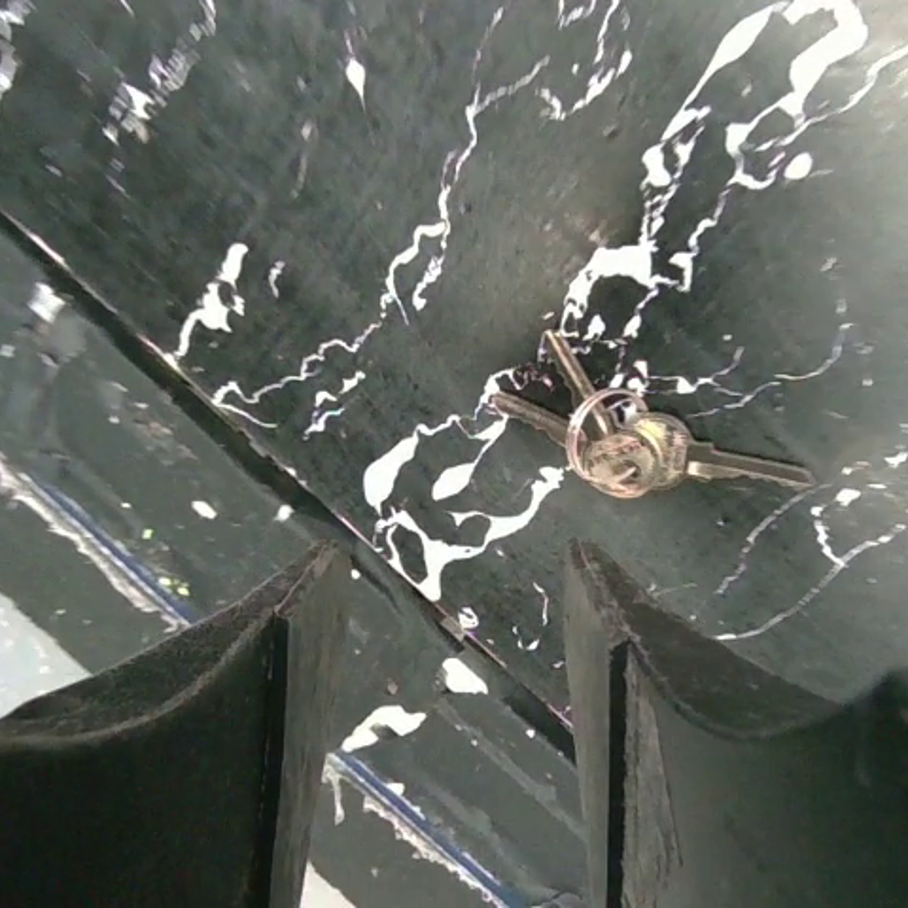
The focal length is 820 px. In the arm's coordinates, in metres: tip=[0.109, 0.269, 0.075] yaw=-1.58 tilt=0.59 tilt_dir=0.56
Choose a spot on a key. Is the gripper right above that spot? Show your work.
Key: at (623, 451)
Where the gripper would land: (546, 442)
Offset right in the picture ≈ 0.020 m
Offset up in the picture ≈ 0.002 m
Picture right, in the arm's axes = (cos(yaw), sin(yaw)) = (cos(-1.58), sin(-1.58)) = (-0.009, -1.000)
Picture up, in the arm's axes = (-sin(yaw), cos(yaw)) = (1.000, -0.009)
Move = offset right × picture right + offset up × picture up = 0.020 × (-0.009, -1.000) + 0.002 × (1.000, -0.009) = (0.002, -0.020) m
Goal = tip + move = (0.109, 0.269) + (0.002, -0.020) = (0.111, 0.249) m
Length of the move = √(0.002² + (-0.020)²) = 0.02010 m
Lined up (within 0.02 m)? 0.02010 ≥ 0.02, so no
